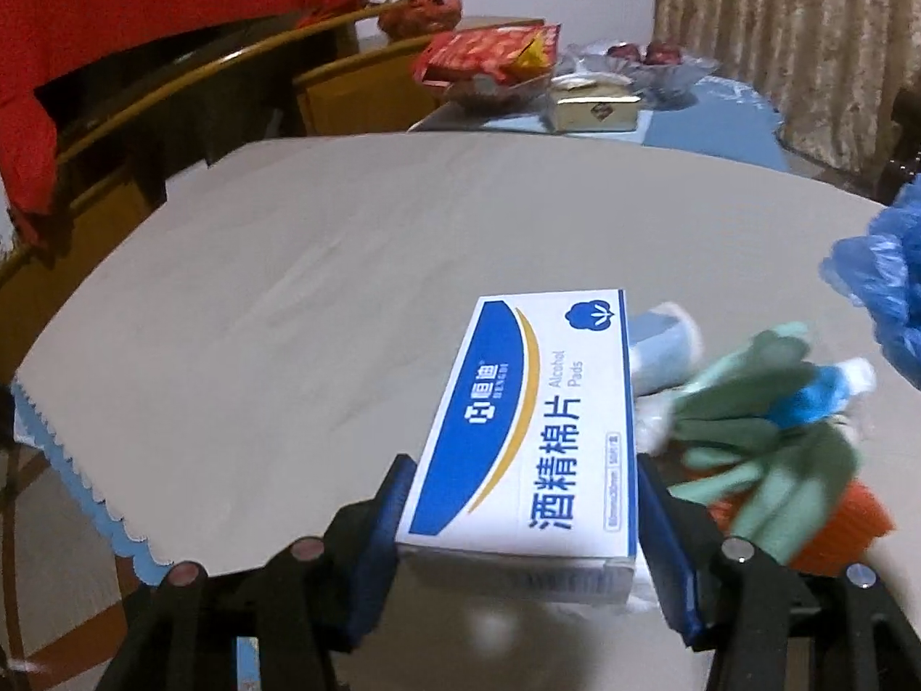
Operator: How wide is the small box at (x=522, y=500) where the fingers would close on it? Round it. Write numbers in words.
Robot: Five centimetres
